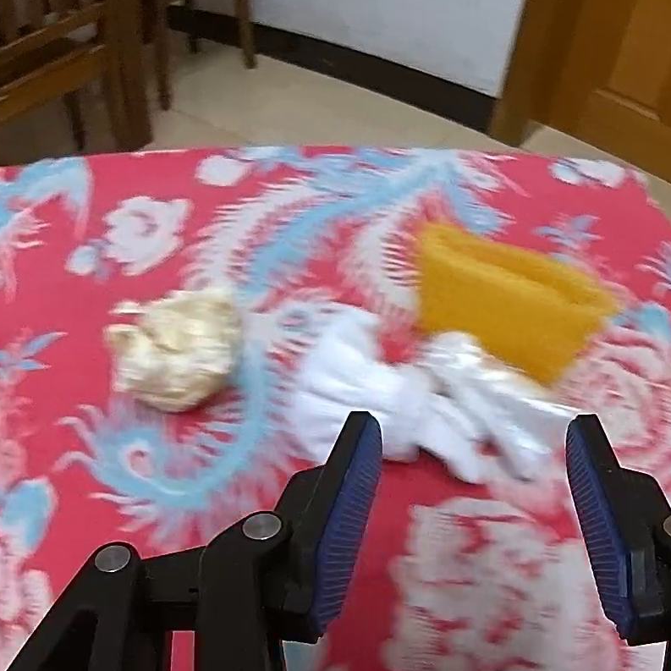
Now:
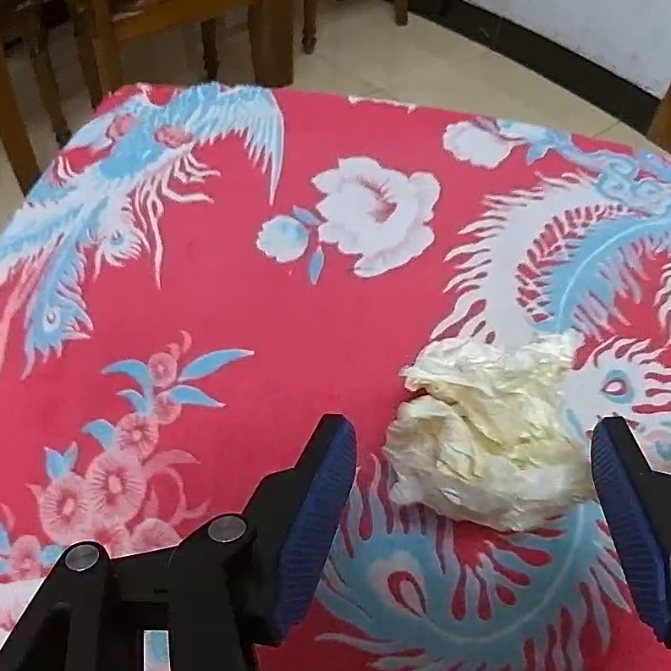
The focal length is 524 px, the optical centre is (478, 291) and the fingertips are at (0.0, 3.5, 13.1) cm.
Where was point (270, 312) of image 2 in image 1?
[75, 307]
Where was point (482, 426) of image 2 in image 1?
[155, 337]
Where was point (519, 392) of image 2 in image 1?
[179, 316]
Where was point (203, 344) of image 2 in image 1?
[37, 333]
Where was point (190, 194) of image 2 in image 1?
[30, 241]
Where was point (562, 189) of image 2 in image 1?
[280, 191]
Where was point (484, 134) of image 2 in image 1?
[229, 161]
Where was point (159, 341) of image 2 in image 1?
[11, 336]
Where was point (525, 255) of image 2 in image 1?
[239, 242]
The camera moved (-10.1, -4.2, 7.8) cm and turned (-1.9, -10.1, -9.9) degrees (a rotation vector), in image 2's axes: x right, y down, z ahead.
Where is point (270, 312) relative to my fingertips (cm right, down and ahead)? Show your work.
Same point in image 1: (75, 307)
Lens distortion: too large to triangulate
Estimated depth ~ 18.4 cm
Right of the camera ~ -7.7 cm
Down from the camera ~ 0.8 cm
From the fingertips = (right, down, depth) - fingertips = (-7.7, 0.8, 18.4) - (0.0, 3.5, 13.1) = (-7.7, -2.7, 5.3) cm
Between the fingers? no
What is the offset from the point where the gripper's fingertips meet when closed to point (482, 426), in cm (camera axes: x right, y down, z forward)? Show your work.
Same point in image 1: (155, 337)
Lens distortion: too large to triangulate
Estimated depth ~ 12.9 cm
Right of the camera = (x - centre x) * depth / focal length = (482 - 478) * 12.9 / 524 = 0.1 cm
Down from the camera = (y - centre y) * depth / focal length = (426 - 291) * 12.9 / 524 = 3.3 cm
From the fingertips = (right, down, depth) - fingertips = (0.1, 3.3, 12.9) - (0.0, 3.5, 13.1) = (0.1, -0.2, -0.2) cm
Between the fingers? yes
